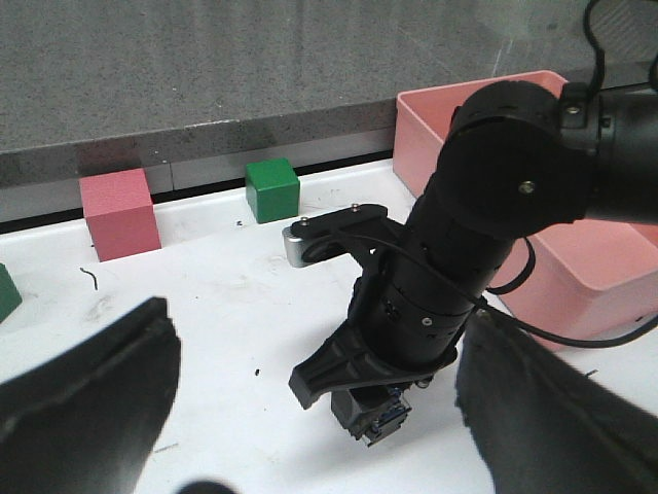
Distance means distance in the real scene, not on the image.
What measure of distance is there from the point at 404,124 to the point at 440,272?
1.145 feet

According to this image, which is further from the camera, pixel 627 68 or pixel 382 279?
pixel 627 68

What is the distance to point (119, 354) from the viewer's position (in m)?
0.077

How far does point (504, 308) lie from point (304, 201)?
24.5cm

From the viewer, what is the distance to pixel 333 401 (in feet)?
1.228

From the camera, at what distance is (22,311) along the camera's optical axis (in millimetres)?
445

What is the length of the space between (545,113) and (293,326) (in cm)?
31.1

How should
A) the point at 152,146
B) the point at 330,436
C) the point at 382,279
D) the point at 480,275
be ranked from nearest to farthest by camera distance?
the point at 480,275
the point at 382,279
the point at 330,436
the point at 152,146

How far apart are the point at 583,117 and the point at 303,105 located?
0.394 meters

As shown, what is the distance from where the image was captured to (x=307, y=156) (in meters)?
0.609

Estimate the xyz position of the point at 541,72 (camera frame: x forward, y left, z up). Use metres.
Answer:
(0.654, -0.272, 0.195)

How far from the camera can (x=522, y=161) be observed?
8.09 inches

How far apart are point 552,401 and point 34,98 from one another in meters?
0.586

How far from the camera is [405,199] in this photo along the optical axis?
603 mm

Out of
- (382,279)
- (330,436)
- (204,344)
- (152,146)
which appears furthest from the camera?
(152,146)

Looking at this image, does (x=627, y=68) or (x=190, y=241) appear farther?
(x=627, y=68)

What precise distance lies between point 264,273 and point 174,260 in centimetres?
9.1

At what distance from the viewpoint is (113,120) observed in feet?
1.669

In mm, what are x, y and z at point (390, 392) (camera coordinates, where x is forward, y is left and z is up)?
(332, -40, -110)

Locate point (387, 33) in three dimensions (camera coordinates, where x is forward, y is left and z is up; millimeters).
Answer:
(738, -83, 277)

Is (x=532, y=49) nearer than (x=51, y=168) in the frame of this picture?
No

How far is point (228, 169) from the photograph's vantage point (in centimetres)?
57.5

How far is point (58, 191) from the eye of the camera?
513 mm
